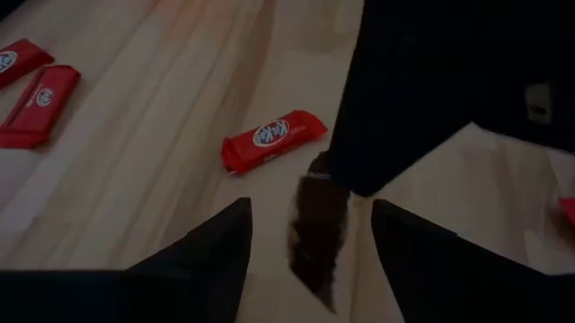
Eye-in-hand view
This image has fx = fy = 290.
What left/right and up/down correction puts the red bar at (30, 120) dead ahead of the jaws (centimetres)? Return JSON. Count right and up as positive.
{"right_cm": -21.9, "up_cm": 0.9}
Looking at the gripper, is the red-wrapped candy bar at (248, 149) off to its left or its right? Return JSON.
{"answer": "left"}
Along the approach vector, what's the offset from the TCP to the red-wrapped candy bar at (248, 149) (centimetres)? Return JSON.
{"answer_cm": 13.0}
